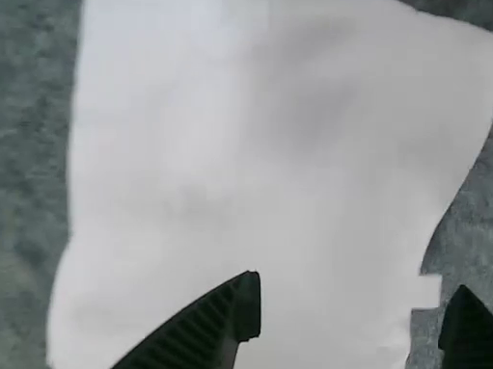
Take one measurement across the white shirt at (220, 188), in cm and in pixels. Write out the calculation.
Real size ≈ 15.3 cm
Edge pixels: (67, 165), (438, 221)
Apparent size = √((438 - 67)² + (221 - 165)²) = 375 px
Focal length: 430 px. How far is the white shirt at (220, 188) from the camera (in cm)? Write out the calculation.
Depth = focal length · real size / apparent size = 430 · 15.3 / 375 = 17.5 cm
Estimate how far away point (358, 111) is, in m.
0.169
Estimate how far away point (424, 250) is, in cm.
18.8
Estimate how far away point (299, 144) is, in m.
0.173
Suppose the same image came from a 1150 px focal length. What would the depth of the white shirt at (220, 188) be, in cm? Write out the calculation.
Depth = focal length · real size / apparent size = 1150 · 15.3 / 375 = 46.9 cm
